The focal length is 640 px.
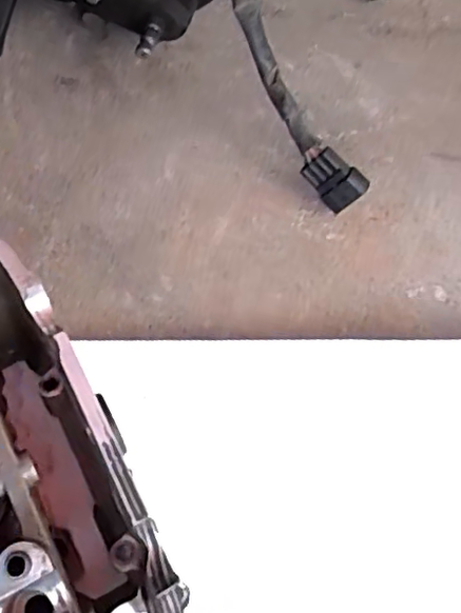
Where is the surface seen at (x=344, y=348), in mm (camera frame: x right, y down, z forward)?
(62, 22, 367)

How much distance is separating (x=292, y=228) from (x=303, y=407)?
0.367ft

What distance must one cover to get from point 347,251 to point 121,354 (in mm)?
153

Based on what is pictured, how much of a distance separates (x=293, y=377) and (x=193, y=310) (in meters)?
0.069

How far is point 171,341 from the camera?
35.8cm

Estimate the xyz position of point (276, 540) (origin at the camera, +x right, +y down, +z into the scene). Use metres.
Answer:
(0.022, 0.116, 0.341)

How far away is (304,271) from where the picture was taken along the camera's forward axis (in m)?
0.394

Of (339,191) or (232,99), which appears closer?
(339,191)

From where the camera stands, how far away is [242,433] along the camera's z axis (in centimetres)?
35.3

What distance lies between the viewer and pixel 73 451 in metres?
0.331

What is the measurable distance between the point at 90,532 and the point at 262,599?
0.089 meters

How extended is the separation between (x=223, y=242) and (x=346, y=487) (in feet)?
0.502

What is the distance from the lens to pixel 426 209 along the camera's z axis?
0.418 meters

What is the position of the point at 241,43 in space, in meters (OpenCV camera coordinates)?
(0.008, -0.189, 0.446)

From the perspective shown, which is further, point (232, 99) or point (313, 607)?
point (232, 99)

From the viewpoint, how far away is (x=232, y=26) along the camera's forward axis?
45.0 cm

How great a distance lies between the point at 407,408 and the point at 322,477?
60 mm

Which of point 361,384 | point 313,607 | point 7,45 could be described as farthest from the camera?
point 7,45

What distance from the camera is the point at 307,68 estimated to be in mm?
443

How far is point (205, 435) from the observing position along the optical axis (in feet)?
1.148

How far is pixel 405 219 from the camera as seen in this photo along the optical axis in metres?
0.414

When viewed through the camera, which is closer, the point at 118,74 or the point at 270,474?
the point at 270,474

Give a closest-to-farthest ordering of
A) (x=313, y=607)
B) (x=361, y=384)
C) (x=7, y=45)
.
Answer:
(x=313, y=607)
(x=361, y=384)
(x=7, y=45)
